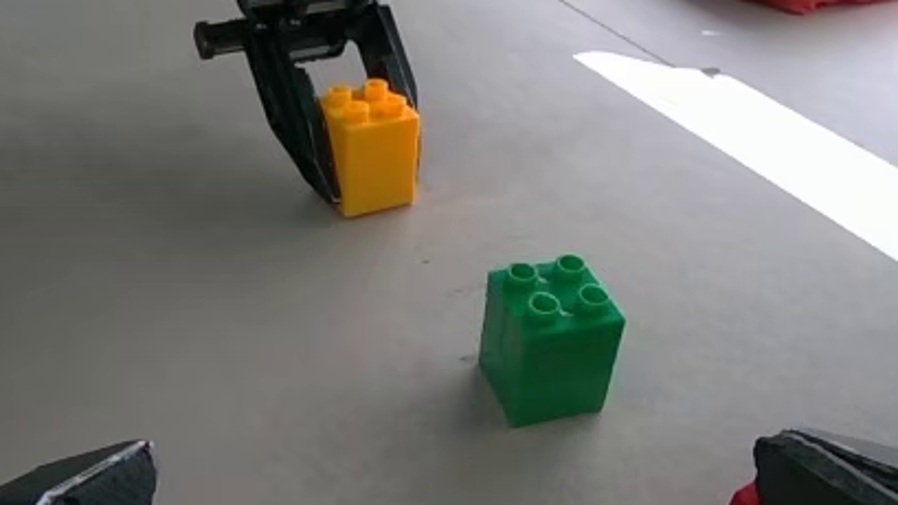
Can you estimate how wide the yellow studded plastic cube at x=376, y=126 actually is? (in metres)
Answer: roughly 0.03 m
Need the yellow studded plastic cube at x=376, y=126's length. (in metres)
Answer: roughly 0.05 m
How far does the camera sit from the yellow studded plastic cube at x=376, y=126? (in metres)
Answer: roughly 0.32 m
